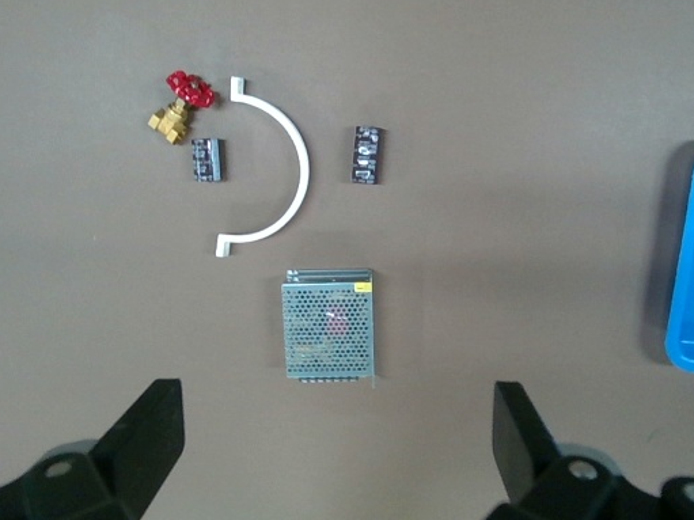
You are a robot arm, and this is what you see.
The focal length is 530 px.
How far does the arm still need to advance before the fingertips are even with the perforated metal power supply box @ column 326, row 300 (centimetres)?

40.7 cm from the fingertips.

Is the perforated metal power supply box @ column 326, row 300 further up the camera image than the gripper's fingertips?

Yes.

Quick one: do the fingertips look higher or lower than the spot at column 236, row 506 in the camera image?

In the camera image, the fingertips appear higher than the spot at column 236, row 506.

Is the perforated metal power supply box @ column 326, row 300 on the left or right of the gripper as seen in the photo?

left

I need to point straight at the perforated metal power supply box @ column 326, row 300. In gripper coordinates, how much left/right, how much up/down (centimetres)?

It's 3.9 cm left and 7.2 cm down.

